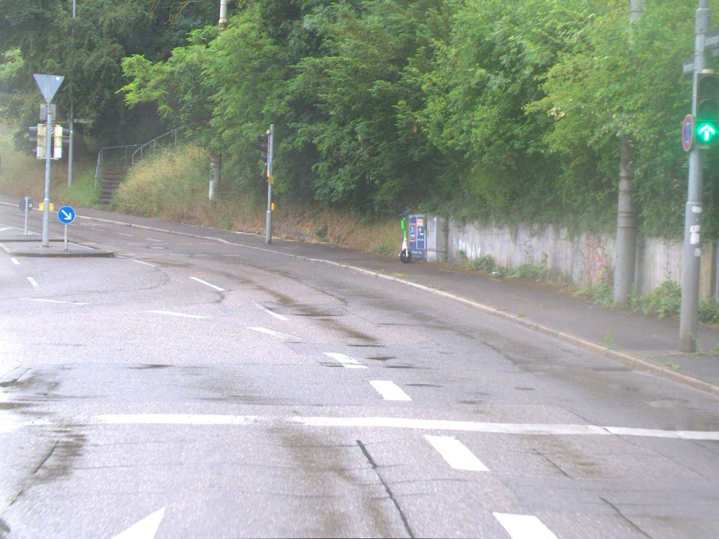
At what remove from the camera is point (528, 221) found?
104ft

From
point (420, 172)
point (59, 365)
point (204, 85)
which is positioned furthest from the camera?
point (204, 85)

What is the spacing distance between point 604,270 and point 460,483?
1846cm

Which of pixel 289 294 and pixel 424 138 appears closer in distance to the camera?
pixel 289 294

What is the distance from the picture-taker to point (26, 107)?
2535 inches

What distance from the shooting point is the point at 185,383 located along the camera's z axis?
14.5m

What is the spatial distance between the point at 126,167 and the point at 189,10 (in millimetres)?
6782

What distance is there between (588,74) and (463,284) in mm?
5013

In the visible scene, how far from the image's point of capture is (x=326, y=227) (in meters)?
44.6

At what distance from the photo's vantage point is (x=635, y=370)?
17409 millimetres

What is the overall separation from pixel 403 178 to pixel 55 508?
32.1 meters

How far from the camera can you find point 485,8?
30.5 metres

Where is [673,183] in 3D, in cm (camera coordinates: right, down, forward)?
(474, -130, 2324)

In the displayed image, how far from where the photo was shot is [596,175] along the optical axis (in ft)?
89.7

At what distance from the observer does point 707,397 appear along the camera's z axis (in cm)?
1470

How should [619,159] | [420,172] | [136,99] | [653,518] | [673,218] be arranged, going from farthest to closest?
[136,99] → [420,172] → [619,159] → [673,218] → [653,518]

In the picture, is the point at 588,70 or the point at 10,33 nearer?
the point at 588,70

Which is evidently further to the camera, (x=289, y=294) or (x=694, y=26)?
(x=289, y=294)

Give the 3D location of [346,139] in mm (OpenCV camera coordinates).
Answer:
(-368, -3543, 42110)

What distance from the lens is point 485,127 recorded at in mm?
29628

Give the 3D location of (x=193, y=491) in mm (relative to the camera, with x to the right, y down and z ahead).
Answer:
(-946, 1259, 8809)

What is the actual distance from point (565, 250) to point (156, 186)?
27.4 metres

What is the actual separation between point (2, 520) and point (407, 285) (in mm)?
21644
